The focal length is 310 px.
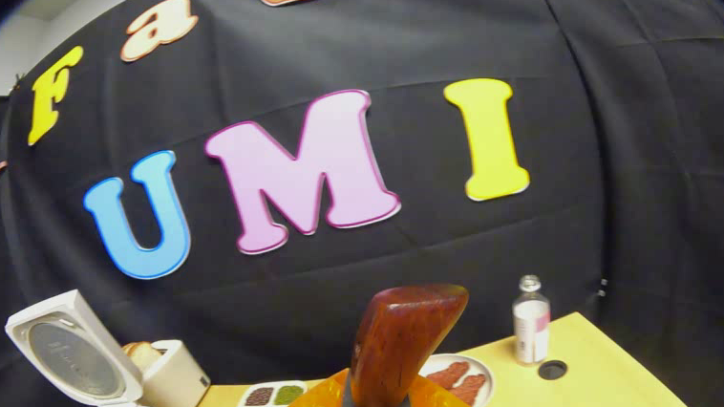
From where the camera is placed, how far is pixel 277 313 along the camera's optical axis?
0.611 m

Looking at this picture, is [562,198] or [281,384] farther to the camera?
[562,198]

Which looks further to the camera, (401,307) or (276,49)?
(276,49)

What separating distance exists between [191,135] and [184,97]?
103 mm

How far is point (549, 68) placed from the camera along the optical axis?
640mm

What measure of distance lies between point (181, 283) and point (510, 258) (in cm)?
77.2

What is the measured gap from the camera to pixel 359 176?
0.609 metres

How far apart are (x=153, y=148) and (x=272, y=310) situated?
1.601 ft

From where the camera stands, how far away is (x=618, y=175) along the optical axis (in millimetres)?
608

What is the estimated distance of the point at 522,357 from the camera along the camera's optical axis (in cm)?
42.6

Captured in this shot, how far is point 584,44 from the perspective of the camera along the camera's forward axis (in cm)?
57.5

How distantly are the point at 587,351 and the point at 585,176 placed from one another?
1.709 feet

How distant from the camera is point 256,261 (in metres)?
0.598

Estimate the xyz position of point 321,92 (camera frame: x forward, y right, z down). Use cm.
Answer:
(59.1, -8.5, -26.4)

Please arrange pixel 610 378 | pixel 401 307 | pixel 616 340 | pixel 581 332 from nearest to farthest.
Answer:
pixel 401 307 < pixel 610 378 < pixel 581 332 < pixel 616 340

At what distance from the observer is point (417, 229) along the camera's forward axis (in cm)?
62.8

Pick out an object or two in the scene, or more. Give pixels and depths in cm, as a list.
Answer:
- small bottle (530, 320): 40.6 cm
- wooden spoon (395, 351): 7.9 cm
- beige appliance (175, 379): 44.4 cm

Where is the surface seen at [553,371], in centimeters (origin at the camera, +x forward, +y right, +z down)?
(37.6, 33.8, 32.4)
